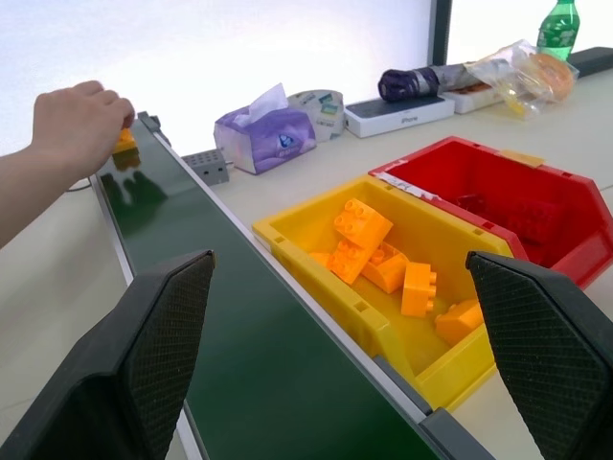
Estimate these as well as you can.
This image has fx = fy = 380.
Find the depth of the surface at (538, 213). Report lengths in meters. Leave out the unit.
0.295
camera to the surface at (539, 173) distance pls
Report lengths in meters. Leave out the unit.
0.322
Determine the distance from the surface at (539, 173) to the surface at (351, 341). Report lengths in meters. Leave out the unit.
0.240
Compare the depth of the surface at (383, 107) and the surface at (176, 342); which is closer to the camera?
surface at (176, 342)
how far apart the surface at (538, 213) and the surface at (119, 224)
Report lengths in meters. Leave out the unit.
0.347
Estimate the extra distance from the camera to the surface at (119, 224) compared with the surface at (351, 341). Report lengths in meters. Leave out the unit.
0.130
